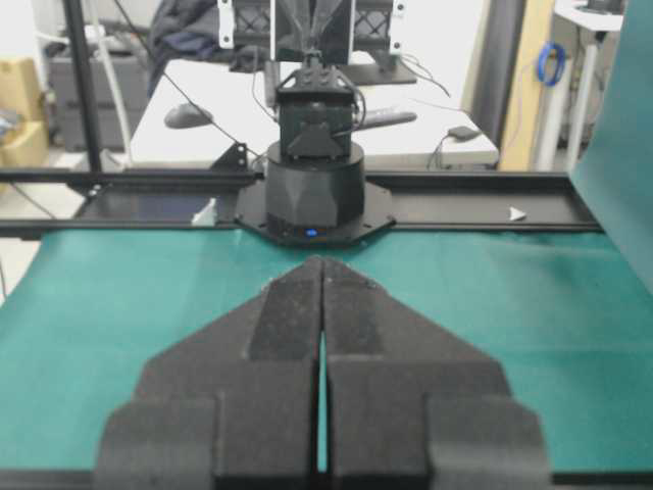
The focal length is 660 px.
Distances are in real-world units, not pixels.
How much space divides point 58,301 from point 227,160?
1.237 ft

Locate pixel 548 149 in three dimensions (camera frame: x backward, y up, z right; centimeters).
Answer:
(-222.4, 35.3, 75.8)

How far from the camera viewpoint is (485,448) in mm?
78

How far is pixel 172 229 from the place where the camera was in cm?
80.4

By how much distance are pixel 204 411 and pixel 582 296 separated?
26.91 inches

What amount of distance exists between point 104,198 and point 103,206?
0.025m

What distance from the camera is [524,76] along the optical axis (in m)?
2.090

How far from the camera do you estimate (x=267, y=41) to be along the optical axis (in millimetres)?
710

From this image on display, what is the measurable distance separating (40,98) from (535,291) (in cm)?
287.9

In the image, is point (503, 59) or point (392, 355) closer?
point (392, 355)

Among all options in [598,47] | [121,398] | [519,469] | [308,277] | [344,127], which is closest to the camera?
[519,469]

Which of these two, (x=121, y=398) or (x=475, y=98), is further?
(x=475, y=98)

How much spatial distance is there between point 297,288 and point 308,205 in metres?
0.641

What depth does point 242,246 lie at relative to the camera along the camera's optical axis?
771 millimetres

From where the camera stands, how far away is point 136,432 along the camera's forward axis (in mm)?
79

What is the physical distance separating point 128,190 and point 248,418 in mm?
867

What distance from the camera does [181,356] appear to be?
0.314 feet

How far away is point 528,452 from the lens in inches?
3.06

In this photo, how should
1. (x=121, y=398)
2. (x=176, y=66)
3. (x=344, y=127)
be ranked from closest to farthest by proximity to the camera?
(x=121, y=398) → (x=344, y=127) → (x=176, y=66)

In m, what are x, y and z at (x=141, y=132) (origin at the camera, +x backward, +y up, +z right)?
(-1.114, 0.206, -0.304)

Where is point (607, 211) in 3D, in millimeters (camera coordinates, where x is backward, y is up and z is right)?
(-796, 51, 342)

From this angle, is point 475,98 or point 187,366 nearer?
point 187,366

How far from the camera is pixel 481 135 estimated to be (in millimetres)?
1167
